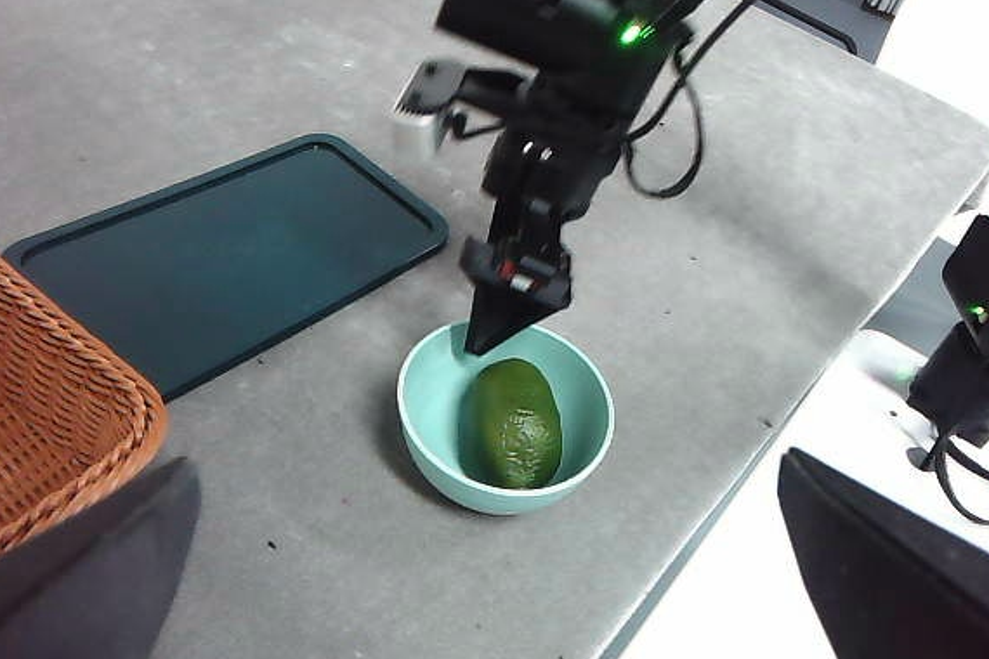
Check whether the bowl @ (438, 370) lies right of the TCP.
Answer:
Nope
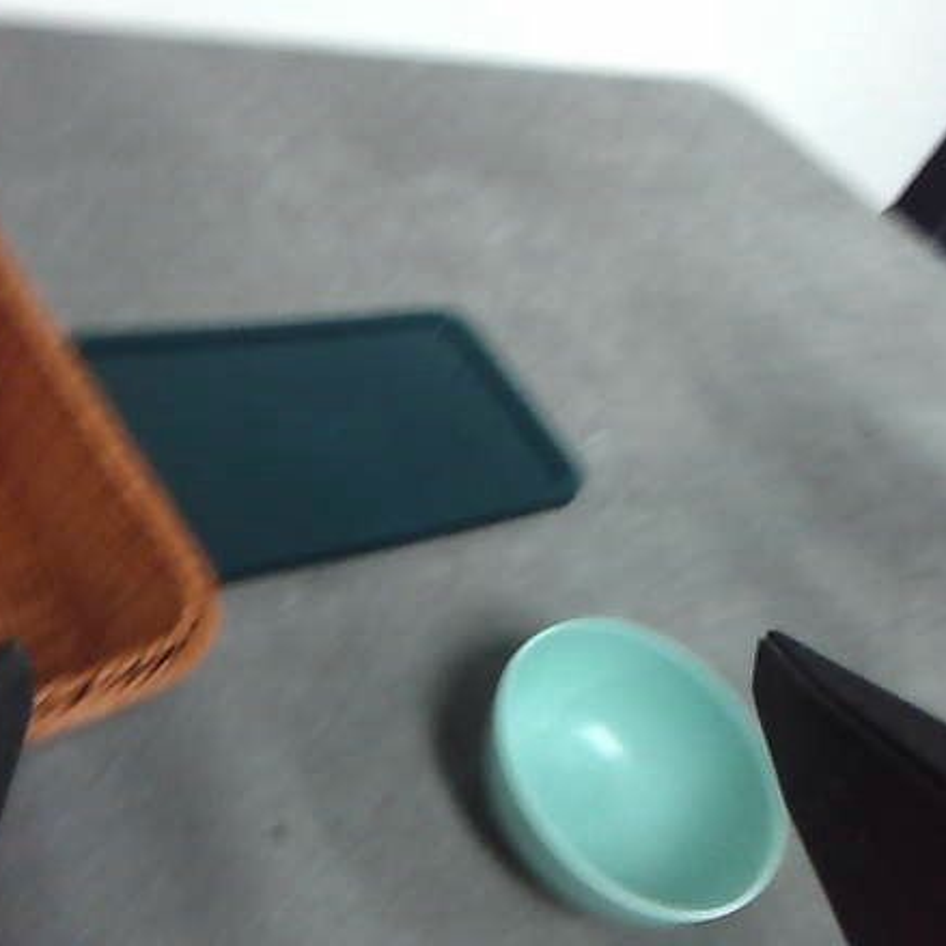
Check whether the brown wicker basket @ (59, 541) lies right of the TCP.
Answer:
Nope
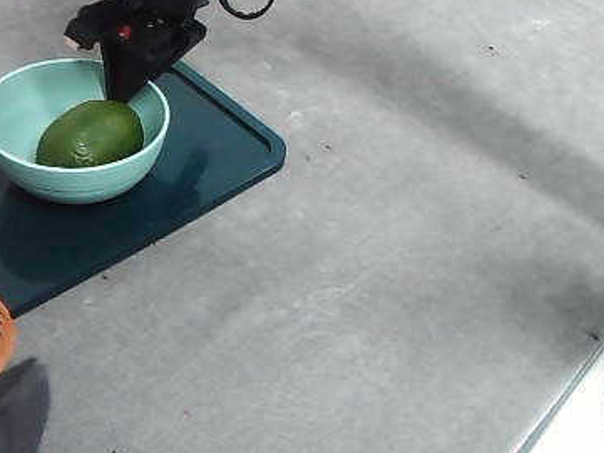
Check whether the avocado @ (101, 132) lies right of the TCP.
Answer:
Nope
